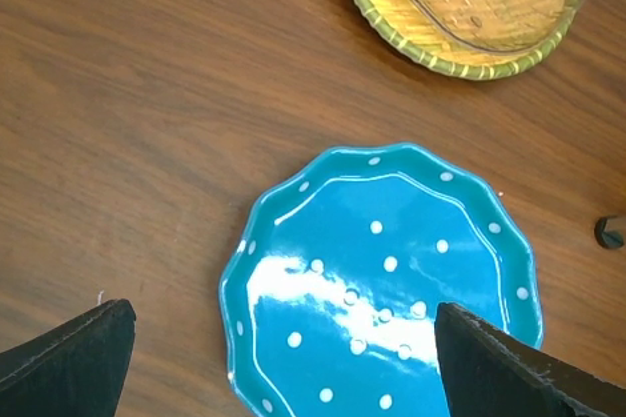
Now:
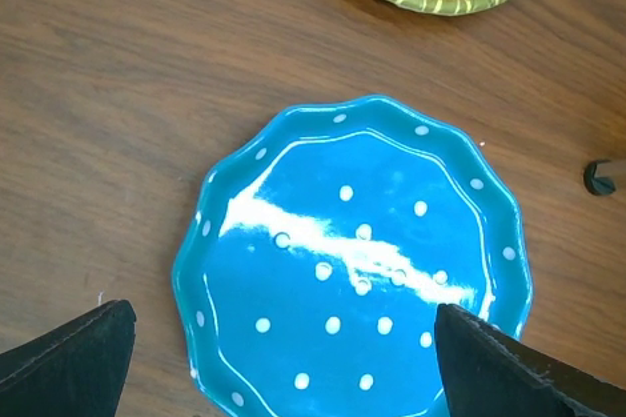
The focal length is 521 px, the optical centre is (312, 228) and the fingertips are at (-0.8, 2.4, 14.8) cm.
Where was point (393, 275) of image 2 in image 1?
[414, 304]
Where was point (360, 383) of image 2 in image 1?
[380, 402]
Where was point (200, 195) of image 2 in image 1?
[249, 218]
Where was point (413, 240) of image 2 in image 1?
[434, 275]
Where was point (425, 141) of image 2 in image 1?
[449, 187]
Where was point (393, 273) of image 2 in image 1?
[414, 303]
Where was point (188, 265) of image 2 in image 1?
[233, 280]
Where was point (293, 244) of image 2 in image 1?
[326, 269]
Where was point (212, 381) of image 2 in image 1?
[246, 387]
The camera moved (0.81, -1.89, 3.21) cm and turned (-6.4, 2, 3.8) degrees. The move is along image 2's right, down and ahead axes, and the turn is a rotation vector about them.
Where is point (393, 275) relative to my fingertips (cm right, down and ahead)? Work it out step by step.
In image 1: (414, 304)
Lens distortion: small
Corrected for the turn = (414, 304) rotated by (6.4, -2, -3.8) degrees = (397, 239)
Parallax in y = 239 − 275 = -36 px
Pixels from centre = 239 − 228 = 11 px
Depth = (focal length × move down − pixels from centre × move ahead) ÷ parallax = (521 × (-1.89) − 11 × 3.21) ÷ (-36) = (-984.69 − 35.31) ÷ (-36) = -1020 ÷ (-36) = 28.3 cm
Right of the camera = (x − centre x) × depth ÷ focal length = (393 − 312) × 28.3 ÷ 521 = 4.4 cm
Down from the camera = (y − centre y) × depth ÷ focal length = (275 − 228) × 28.3 ÷ 521 = 2.6 cm
Offset = (right, down, depth) − fingertips = (4.4, 2.6, 28.3) − (-0.8, 2.4, 14.8) = (5.2, 0.2, 13.5) cm
Is that point where the fingertips would close? no
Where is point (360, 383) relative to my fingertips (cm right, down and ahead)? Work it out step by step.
In image 1: (380, 402)
Lens distortion: small
Corrected for the turn = (380, 402) rotated by (6.4, -2, -3.8) degrees = (369, 335)
Parallax in y = 335 − 383 = -48 px
Pixels from centre = 335 − 228 = 107 px
Depth = (focal length × move down − pixels from centre × move ahead) ÷ parallax = (521 × (-1.89) − 107 × 3.21) ÷ (-48) = (-984.69 − 343.47) ÷ (-48) = -1328.16 ÷ (-48) = 27.7 cm
Right of the camera = (x − centre x) × depth ÷ focal length = (360 − 312) × 27.7 ÷ 521 = 2.6 cm
Down from the camera = (y − centre y) × depth ÷ focal length = (383 − 228) × 27.7 ÷ 521 = 8.2 cm
Offset = (right, down, depth) − fingertips = (2.6, 8.2, 27.7) − (-0.8, 2.4, 14.8) = (3.4, 5.8, 12.9) cm
Is that point where the fingertips would close? no
